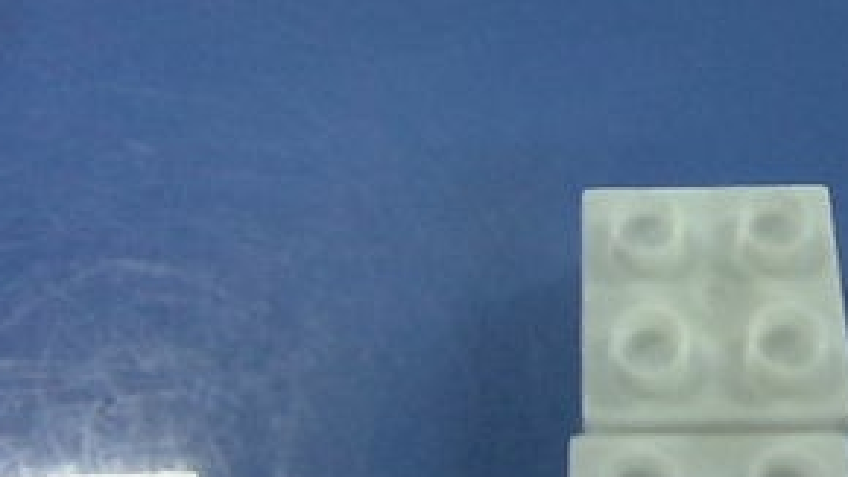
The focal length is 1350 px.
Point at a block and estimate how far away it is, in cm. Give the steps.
Pixel: (714, 332)
Opposite edges: (583, 308), (843, 308)
Apparent size = 843 - 583 = 260 px
Physical size: about 3.1 cm
Distance from the camera = focal length * physical size / apparent size = 1350 * 3.1 / 260 = 16.1 cm
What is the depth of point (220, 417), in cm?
17.6
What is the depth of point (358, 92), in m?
0.208
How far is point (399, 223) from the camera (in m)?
0.193
